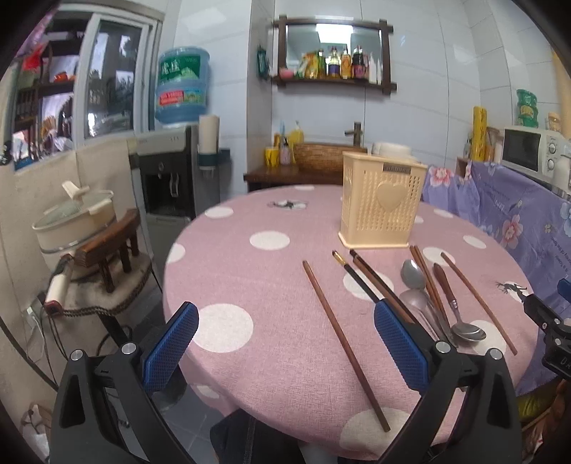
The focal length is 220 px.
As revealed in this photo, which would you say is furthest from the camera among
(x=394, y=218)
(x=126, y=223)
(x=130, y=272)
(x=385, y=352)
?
(x=130, y=272)

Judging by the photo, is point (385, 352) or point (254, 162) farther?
point (254, 162)

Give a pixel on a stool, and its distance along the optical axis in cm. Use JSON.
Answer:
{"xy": [113, 292], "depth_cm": 38.2}

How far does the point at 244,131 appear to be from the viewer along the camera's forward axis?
0.971 m

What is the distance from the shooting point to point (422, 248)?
1.198 feet

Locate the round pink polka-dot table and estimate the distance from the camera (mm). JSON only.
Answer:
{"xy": [271, 281], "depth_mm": 284}

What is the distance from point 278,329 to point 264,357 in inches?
1.51

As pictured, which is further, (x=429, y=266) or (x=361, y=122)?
(x=361, y=122)

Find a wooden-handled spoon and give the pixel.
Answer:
(469, 332)

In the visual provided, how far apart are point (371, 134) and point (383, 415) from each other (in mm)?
1409

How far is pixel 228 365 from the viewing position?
6.63 inches

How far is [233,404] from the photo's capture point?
155 mm

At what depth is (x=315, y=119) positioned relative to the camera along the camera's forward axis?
122.2 cm

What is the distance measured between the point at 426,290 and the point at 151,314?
126.4 centimetres

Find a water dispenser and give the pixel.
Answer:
[167,171]

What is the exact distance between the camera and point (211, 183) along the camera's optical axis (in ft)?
3.385

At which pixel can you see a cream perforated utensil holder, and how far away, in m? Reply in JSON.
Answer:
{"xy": [380, 203], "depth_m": 0.328}

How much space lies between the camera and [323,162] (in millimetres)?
943

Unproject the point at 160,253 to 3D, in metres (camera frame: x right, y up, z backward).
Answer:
(-0.684, -0.076, -1.048)

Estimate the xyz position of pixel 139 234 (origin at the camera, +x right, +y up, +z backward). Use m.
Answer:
(-0.765, 0.026, -0.955)

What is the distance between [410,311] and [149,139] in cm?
108.4

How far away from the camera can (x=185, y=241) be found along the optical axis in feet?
1.251
